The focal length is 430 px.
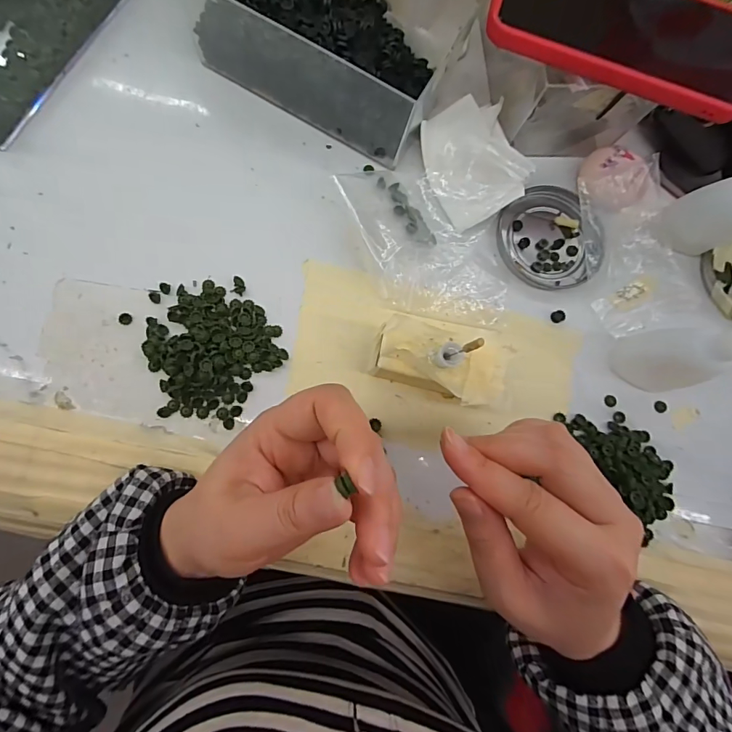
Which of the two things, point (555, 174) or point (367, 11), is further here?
point (555, 174)

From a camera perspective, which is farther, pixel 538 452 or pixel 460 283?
pixel 460 283

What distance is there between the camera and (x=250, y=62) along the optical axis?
28.5 centimetres

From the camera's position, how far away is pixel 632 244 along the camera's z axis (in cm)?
32.6

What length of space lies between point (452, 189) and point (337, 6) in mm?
143

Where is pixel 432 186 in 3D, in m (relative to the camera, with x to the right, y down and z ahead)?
(0.049, -0.137, 0.319)

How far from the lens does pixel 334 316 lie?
11.74 inches

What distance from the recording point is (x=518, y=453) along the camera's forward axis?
0.642 ft

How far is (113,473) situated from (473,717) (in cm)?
33.4

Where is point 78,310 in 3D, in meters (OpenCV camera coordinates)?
(-0.192, -0.038, 0.274)

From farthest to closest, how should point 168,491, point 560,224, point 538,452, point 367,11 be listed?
point 560,224 → point 367,11 → point 168,491 → point 538,452

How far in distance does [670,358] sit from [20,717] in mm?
420

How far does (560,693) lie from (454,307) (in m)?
0.22

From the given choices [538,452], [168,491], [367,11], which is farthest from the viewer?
[367,11]

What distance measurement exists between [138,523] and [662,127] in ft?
1.52

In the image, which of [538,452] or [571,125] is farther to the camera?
[571,125]

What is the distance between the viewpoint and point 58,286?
0.903ft

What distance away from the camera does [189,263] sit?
0.945 feet

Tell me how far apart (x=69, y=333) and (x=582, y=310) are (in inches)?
13.98

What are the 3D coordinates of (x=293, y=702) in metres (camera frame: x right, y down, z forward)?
(-0.038, 0.172, 0.227)

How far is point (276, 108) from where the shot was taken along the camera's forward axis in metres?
0.32

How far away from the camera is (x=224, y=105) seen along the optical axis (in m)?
0.31

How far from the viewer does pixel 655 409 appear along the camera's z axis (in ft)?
1.04
